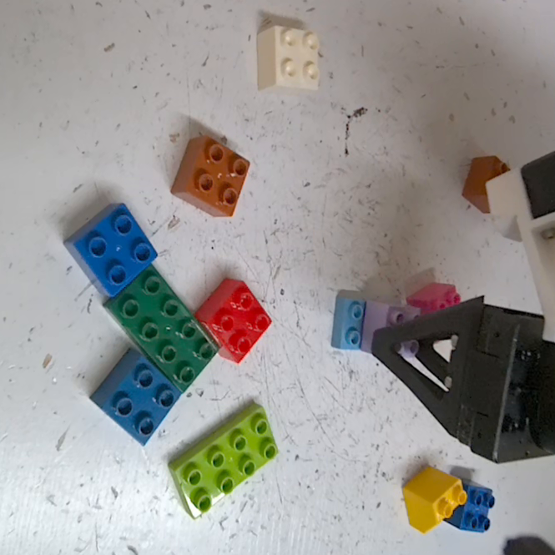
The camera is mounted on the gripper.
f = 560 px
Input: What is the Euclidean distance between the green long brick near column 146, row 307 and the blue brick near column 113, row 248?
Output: 3.8 cm
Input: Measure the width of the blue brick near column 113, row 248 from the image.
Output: 3.3 cm
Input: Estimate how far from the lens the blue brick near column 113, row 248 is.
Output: 26.9 cm
